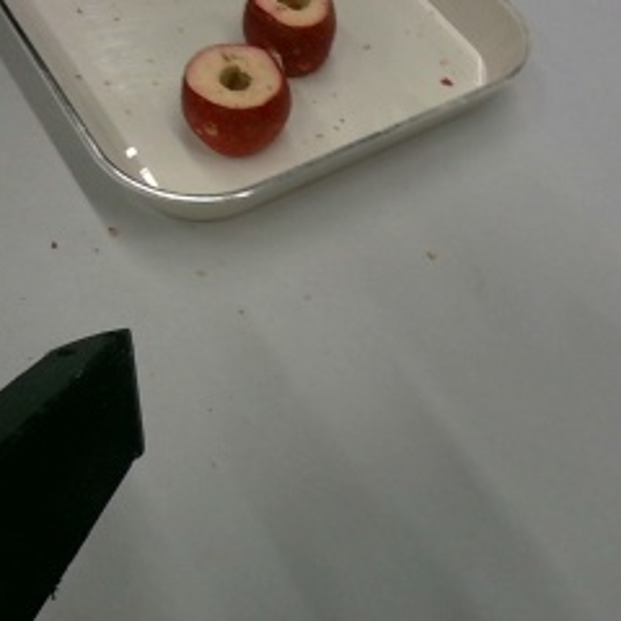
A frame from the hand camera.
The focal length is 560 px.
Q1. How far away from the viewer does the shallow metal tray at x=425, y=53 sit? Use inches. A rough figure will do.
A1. about 8 in

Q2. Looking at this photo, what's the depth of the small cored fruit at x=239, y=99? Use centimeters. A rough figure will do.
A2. about 15 cm

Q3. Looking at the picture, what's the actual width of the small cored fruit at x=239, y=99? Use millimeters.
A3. about 30 mm

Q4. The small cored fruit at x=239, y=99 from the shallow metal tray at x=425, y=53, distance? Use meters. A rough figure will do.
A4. about 0.09 m

